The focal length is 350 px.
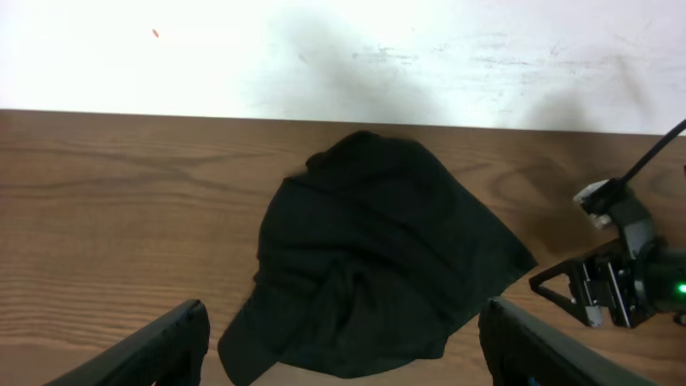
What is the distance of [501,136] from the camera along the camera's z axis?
0.56m

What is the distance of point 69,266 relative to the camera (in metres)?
0.47

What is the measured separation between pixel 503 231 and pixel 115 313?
0.53 m

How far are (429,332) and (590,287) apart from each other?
17.5cm

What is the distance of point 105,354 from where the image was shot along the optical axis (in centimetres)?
6.4

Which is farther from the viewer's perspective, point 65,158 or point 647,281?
point 65,158

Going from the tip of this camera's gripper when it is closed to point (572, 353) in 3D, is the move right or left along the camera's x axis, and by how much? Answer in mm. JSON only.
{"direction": "right", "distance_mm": 43}

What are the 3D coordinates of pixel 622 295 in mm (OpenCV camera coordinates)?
(255, 94, 317)

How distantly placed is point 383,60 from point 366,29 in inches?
2.11

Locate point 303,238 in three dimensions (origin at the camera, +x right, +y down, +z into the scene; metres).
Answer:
(-0.054, 0.058, 0.449)

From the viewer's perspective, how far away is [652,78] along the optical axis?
452 mm

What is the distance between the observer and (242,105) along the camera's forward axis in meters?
0.54

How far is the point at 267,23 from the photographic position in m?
0.40

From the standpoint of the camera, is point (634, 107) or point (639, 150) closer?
point (634, 107)

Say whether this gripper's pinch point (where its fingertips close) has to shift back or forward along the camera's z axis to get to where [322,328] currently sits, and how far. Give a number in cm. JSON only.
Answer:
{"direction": "forward", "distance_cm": 30.9}

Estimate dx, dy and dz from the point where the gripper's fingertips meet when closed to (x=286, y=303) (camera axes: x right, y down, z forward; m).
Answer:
(-0.069, 0.097, 0.317)

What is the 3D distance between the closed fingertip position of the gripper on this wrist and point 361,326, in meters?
0.33

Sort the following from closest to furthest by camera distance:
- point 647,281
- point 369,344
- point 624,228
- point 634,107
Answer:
point 647,281
point 624,228
point 369,344
point 634,107

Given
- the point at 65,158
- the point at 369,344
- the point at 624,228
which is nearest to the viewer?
the point at 624,228

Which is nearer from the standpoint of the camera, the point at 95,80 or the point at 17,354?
the point at 17,354

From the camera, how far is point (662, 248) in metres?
0.32

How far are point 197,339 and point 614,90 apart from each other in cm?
59.0

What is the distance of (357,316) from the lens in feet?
1.32

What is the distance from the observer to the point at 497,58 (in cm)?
43.3

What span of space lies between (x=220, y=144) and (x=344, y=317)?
1.090 feet

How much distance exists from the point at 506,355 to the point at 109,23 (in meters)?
0.52

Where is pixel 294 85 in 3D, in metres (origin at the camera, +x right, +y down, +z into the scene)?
(-0.073, -0.154, 0.495)
